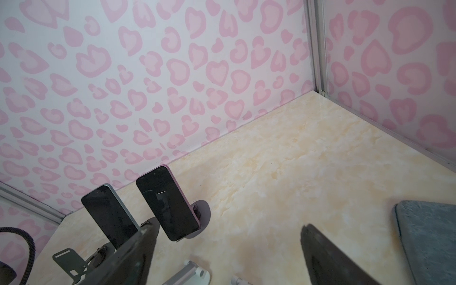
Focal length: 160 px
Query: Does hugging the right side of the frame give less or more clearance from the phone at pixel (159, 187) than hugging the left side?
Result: more
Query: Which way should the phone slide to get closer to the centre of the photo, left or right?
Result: right
